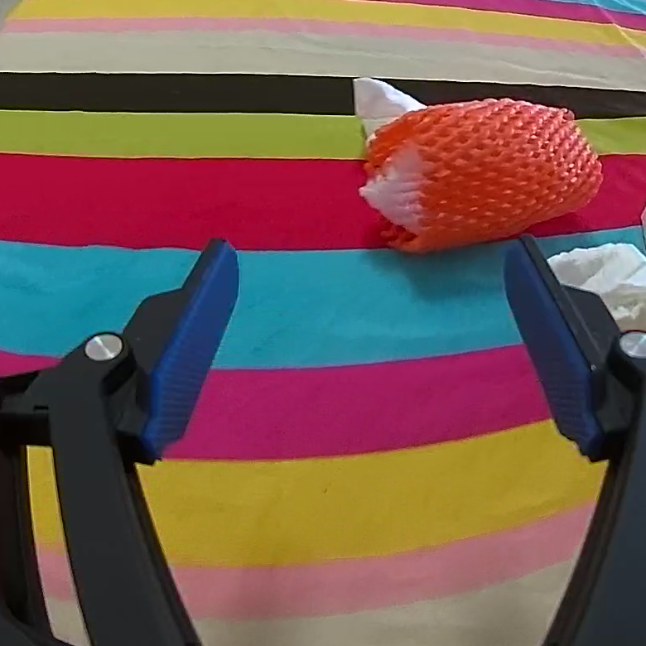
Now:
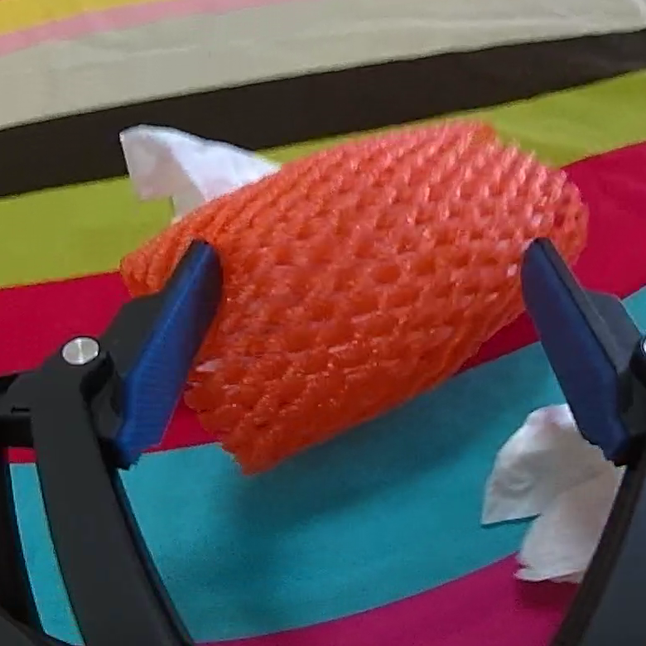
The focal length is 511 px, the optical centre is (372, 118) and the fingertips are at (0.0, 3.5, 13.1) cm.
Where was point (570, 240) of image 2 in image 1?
[591, 188]
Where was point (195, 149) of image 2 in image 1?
[396, 93]
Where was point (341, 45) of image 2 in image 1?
[462, 68]
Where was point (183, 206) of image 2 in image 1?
[391, 118]
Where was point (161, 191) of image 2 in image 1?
[372, 113]
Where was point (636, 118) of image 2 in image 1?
out of view
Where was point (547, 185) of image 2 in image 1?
[589, 156]
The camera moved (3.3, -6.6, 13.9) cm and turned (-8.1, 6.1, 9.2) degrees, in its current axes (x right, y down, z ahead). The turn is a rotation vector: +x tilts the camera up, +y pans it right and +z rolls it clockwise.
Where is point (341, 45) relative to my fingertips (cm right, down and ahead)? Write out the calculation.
In image 1: (462, 68)
Lens distortion: small
With the camera's turn undone = (462, 68) rotated by (8.1, -6.1, -9.2) degrees = (393, -15)
Shift in y = -15 - 45 = -60 px
Pixels from centre = -15 - 118 = -133 px
Depth = (focal length * move down - pixels from centre * move ahead) / shift = (511 * (-6.6) - (-133) * 13.9) / (-60) = (-3372.6 - (-1848.7)) / (-60) = -1523.9 / (-60) = 25.4 cm
Right of the camera = (x - centre x) * depth / focal length = (341 - 372) * 25.4 / 511 = -1.5 cm
Down from the camera = (y - centre y) * depth / focal length = (45 - 118) * 25.4 / 511 = -3.6 cm
Offset = (right, down, depth) - fingertips = (-1.5, -3.6, 25.4) - (0.0, 3.5, 13.1) = (-1.5, -7.1, 12.3) cm
Would closing now pinch that exact spot? no
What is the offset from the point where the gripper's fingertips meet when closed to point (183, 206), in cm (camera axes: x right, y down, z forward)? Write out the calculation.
In image 1: (391, 118)
Lens distortion: small
With the camera's turn undone = (391, 118) rotated by (8.1, -6.1, -9.2) degrees = (330, 47)
Shift in y = 47 - 206 = -159 px
Pixels from centre = 47 - 118 = -71 px
Depth = (focal length * move down - pixels from centre * move ahead) / shift = (511 * (-6.6) - (-71) * 13.9) / (-159) = (-3372.6 - (-986.9)) / (-159) = -2385.7 / (-159) = 15.0 cm
Right of the camera: about -5.9 cm
Down from the camera: about 2.7 cm
Offset = (right, down, depth) - fingertips = (-5.9, 2.7, 15.0) - (0.0, 3.5, 13.1) = (-5.9, -0.8, 1.9) cm
Would closing now pinch that exact spot? no
